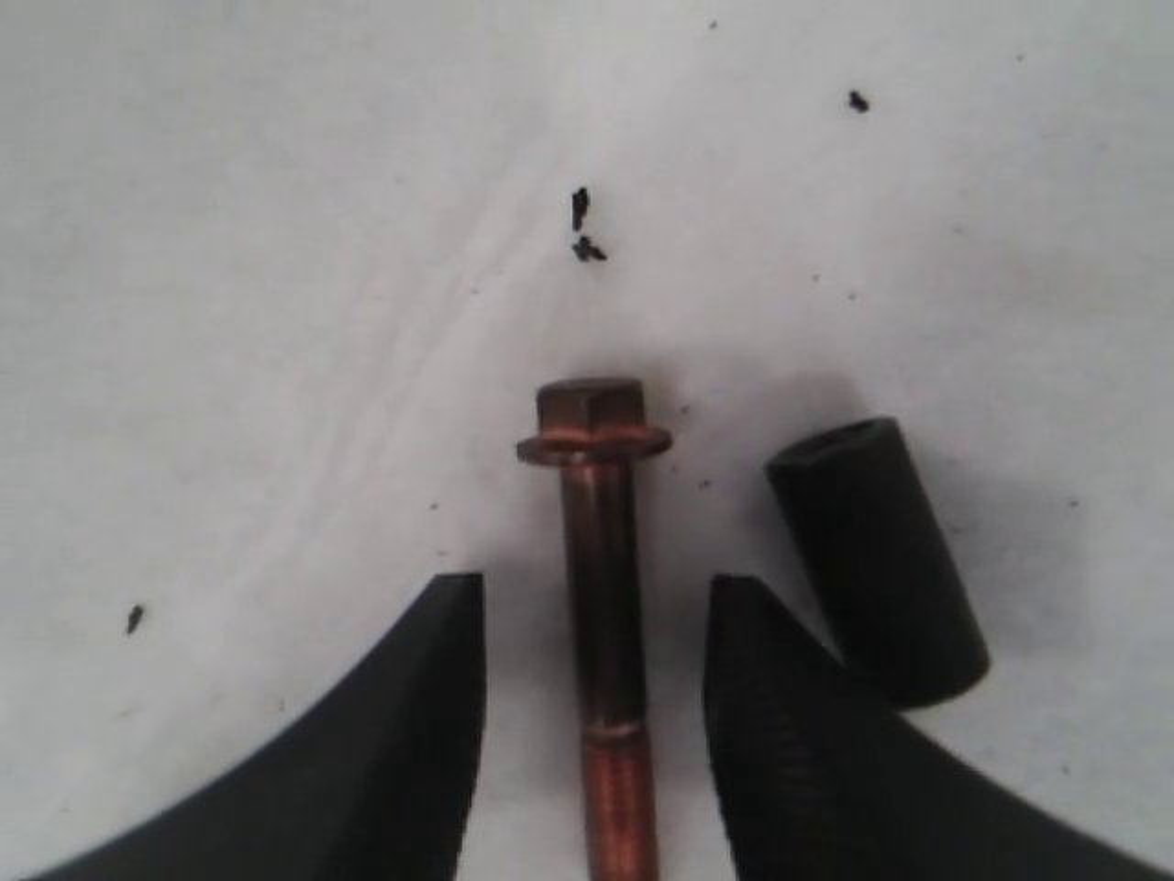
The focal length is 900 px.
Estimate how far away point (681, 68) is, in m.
0.128
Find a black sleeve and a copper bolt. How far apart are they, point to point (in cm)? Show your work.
Black sleeve: at (879, 557), depth ≈ 11.1 cm
Copper bolt: at (602, 604), depth ≈ 11.5 cm
Gap in the image plane ≈ 3.4 cm
Depth gap = 11.5 - 11.1 = 0.4 cm
Total distance = sqrt(gap in the image plane^2 + depth gap^2) = sqrt(3.4^2 + 0.4^2) = 3.4 cm
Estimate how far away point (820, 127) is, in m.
0.128
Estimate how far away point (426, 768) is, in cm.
8.5
